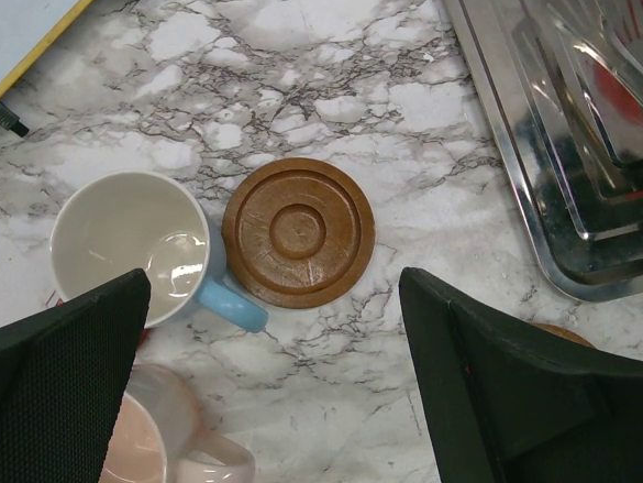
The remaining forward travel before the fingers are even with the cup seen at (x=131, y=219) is 9.4 centimeters.
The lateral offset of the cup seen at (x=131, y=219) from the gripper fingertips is 9.4 centimeters to the left.
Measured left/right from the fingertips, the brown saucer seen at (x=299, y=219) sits 1.1 centimeters to the right.
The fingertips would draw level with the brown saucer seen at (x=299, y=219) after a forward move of 12.3 centimeters.
